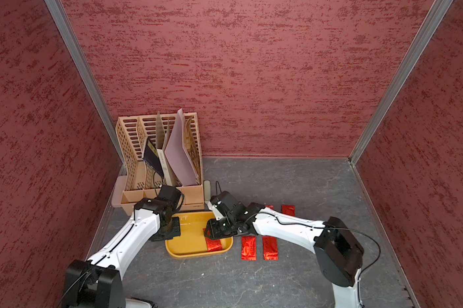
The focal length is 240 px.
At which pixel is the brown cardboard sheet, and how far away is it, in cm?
(159, 123), 101.9 cm
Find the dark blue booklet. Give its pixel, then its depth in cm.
(150, 156), 99.9 cm
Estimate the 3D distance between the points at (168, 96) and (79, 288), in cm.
79.4
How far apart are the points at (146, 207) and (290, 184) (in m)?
0.73
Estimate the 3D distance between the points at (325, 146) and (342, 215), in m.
0.38
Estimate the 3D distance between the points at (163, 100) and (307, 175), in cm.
75.3
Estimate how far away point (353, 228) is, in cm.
99.6
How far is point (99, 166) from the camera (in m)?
1.04
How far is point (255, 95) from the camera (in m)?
0.99
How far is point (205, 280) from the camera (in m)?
0.85
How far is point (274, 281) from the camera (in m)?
0.85
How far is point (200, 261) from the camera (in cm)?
89.2
